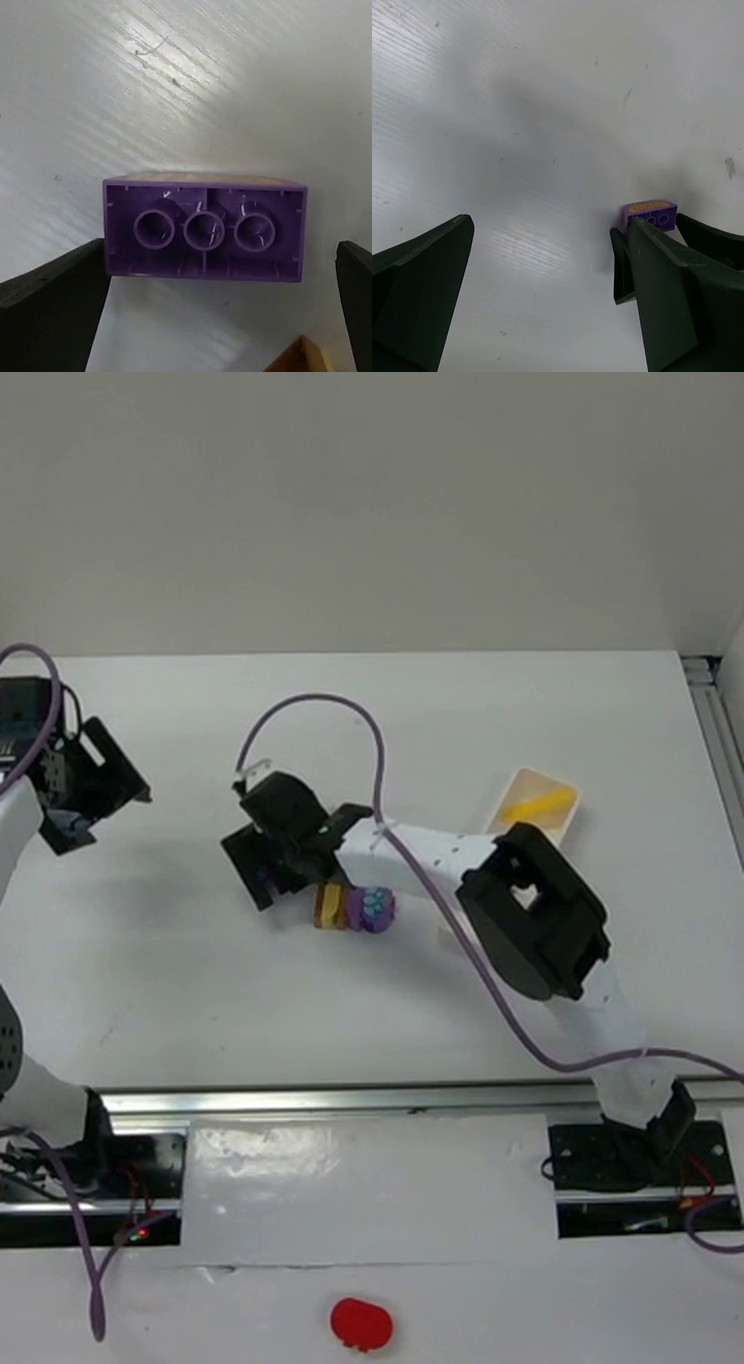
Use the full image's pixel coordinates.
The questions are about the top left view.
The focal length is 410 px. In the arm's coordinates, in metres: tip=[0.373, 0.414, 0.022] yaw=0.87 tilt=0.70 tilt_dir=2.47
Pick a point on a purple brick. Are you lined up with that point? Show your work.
Purple brick: at (205, 229)
Spot straight below the gripper: (222, 249)
Gap right in the image ≈ -0.004 m
Gap up in the image ≈ 0.012 m
Image right, in the arm's axes = (cos(yaw), sin(yaw)) = (cos(0.87), sin(0.87)) = (0.645, 0.764)
Image up, in the arm's axes = (-sin(yaw), cos(yaw)) = (-0.764, 0.645)
Move = gap right * image right + gap up * image up = -0.004 * (0.645, 0.764) + 0.012 * (-0.764, 0.645) = (-0.012, 0.005) m
Goal = tip + move = (0.373, 0.414) + (-0.012, 0.005) = (0.361, 0.419) m
Distance to move = sqrt((-0.012)^2 + 0.005^2) = 0.013 m
Lined up (within 0.02 m)? 0.013 < 0.02, so yes
